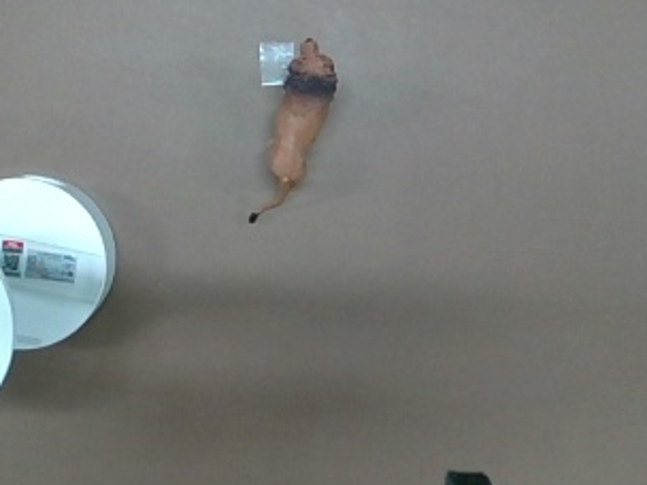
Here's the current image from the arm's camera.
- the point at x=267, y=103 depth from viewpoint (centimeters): 57
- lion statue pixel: x=296, y=115
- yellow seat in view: No.
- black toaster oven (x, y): Not visible.
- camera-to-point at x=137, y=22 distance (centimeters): 56
